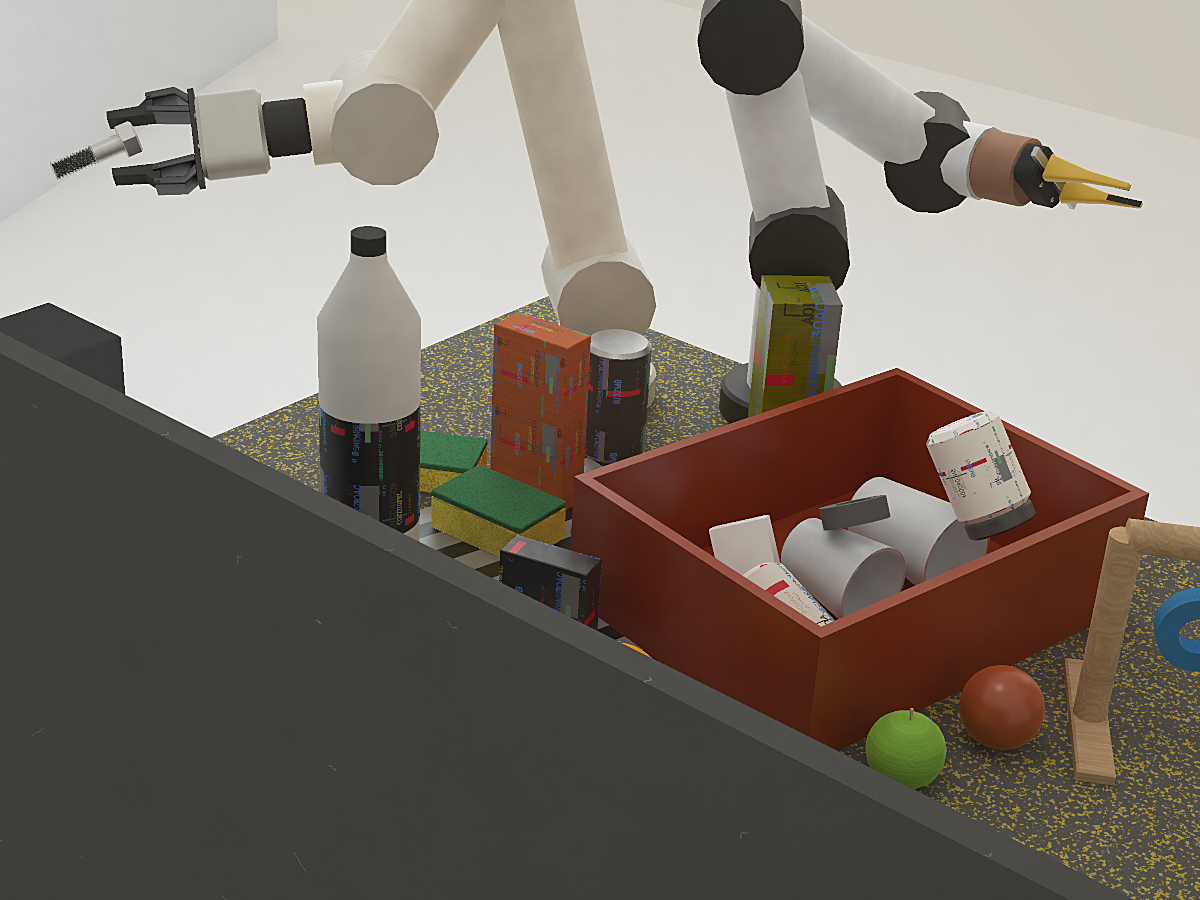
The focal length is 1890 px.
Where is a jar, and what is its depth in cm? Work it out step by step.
Location: (981, 475)
Edge pixels: (958, 420), (1004, 531)
Apparent size = sqrt((1004 - 958)^2 + (531 - 420)^2) = 120 px
Actual size: about 10.2 cm
Distance from the camera = focal length * actual size / apparent size = 1890 * 10.2 / 120 = 160.7 cm
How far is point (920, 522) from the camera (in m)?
1.660
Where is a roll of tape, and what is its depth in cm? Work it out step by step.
Location: (854, 512)
Edge pixels: (821, 519), (887, 506)
Apparent size = sqrt((887 - 821)^2 + (519 - 506)^2) = 67 px
Actual size: about 5.8 cm
Distance from the camera = focal length * actual size / apparent size = 1890 * 5.8 / 67 = 163.6 cm
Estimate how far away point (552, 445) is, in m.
1.767
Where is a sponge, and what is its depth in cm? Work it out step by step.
Location: (495, 510)
Edge pixels: (435, 488), (558, 540)
Apparent size = sqrt((558 - 435)^2 + (540 - 488)^2) = 134 px
Actual size: about 12.4 cm
Distance from the camera = focal length * actual size / apparent size = 1890 * 12.4 / 134 = 174.9 cm
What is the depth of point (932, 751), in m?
1.424
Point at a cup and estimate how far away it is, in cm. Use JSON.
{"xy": [837, 564], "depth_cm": 161.0}
